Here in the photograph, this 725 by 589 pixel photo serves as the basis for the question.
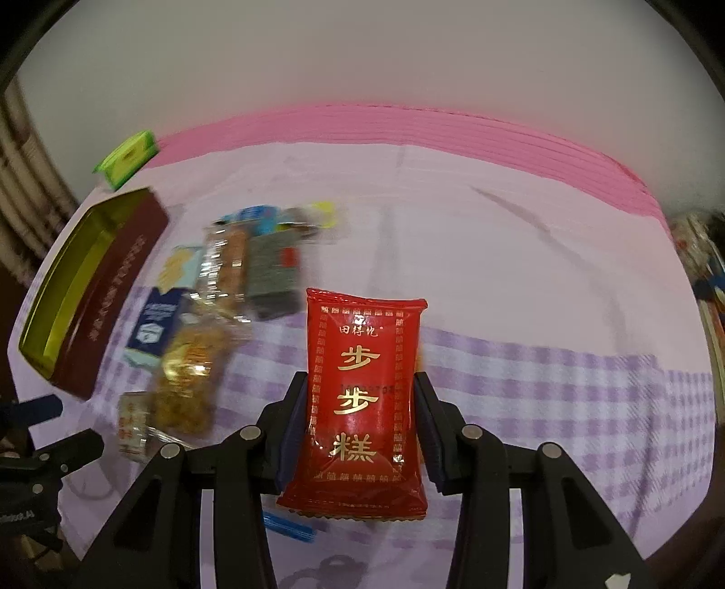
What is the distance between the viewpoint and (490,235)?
0.24 m

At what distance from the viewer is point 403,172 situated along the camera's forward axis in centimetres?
28.6

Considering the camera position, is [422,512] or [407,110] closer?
[422,512]

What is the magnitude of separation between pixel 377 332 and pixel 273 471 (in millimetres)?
67

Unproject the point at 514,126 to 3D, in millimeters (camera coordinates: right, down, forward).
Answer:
(246, -290, 319)

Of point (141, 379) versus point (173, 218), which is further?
point (173, 218)

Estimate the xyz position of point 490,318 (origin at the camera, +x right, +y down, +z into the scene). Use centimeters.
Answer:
(9.7, 0.7, 19.1)

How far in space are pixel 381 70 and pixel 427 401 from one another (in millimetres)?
433

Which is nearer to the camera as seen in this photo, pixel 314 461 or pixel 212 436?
pixel 314 461

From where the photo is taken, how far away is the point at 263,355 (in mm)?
180

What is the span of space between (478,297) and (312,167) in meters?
0.23

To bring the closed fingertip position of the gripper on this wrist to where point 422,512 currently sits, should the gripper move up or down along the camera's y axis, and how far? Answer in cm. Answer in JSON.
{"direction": "down", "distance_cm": 4.2}

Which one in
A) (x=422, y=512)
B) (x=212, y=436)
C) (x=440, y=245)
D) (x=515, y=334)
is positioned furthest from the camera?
(x=440, y=245)

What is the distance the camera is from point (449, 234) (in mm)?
235

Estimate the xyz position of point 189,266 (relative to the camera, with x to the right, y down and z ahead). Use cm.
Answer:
(-14.3, -3.6, 20.1)

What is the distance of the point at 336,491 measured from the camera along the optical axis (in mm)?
87

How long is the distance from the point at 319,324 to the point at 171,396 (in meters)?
0.12

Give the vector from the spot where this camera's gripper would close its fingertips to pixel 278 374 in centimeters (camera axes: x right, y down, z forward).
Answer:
(-5.4, 0.6, 4.4)

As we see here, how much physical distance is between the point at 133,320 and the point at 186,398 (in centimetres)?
12.7

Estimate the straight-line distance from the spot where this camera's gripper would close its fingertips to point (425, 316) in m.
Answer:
0.08

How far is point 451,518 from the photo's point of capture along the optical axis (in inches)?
4.78

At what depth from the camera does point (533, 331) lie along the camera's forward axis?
0.18 m

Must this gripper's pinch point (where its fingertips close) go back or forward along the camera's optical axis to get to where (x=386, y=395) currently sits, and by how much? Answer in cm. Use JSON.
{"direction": "back", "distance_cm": 2.6}

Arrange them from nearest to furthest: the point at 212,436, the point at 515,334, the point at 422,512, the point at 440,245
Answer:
the point at 422,512 → the point at 212,436 → the point at 515,334 → the point at 440,245

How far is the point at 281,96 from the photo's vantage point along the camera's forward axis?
318 mm

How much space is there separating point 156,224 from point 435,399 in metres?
0.33

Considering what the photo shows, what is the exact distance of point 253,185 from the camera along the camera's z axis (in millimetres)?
280
